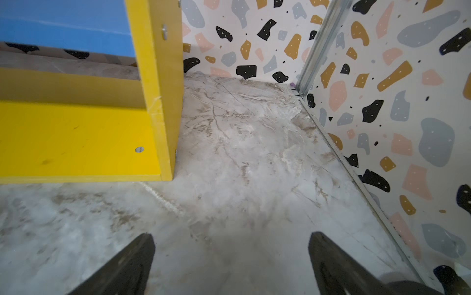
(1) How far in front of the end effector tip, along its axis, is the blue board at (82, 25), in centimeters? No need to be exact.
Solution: 5
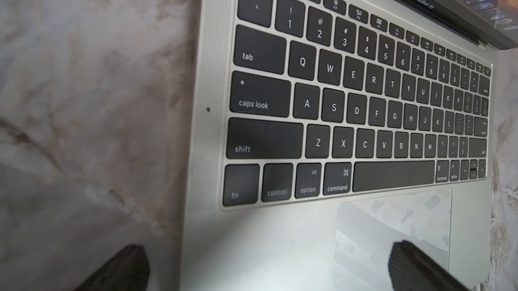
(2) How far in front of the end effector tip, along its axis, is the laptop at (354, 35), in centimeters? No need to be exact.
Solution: 8
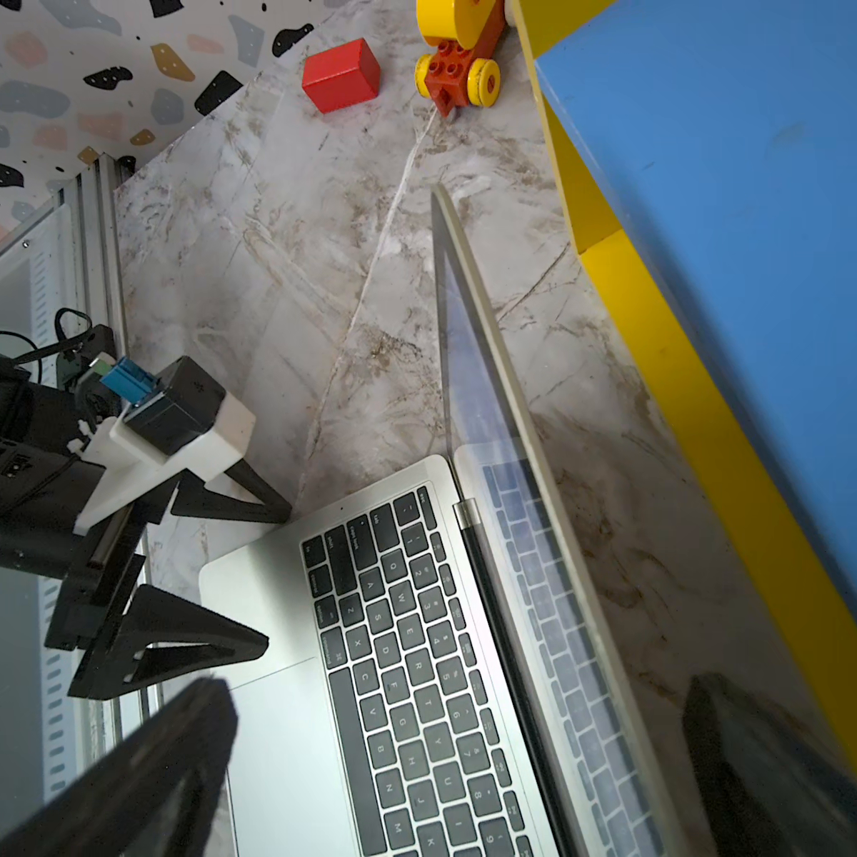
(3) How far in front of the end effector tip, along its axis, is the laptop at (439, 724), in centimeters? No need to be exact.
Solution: 11
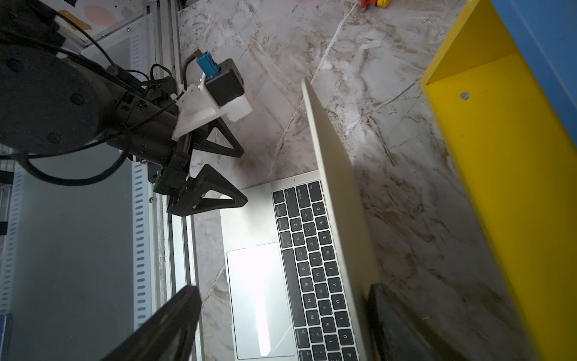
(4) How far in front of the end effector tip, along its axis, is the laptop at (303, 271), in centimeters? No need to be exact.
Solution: 14
